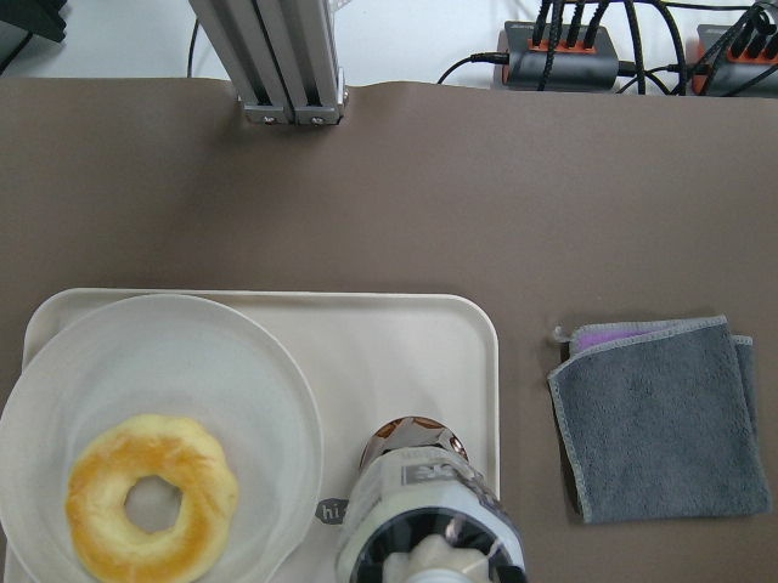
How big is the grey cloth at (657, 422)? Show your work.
Physical span ≈ 12.5 cm
Endpoints: (645, 323), (669, 517)
Span in the image = sqrt((669 - 645)^2 + (517 - 323)^2) = 195 px
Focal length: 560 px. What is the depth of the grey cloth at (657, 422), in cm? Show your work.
Depth = focal length * physical span / span in the image = 560 * 12.5 / 195 = 35.9 cm
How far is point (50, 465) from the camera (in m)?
0.36
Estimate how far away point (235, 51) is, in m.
0.32
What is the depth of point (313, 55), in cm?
32.0
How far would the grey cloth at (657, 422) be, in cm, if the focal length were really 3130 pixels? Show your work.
Depth = focal length * physical span / span in the image = 3130 * 12.5 / 195 = 200.6 cm
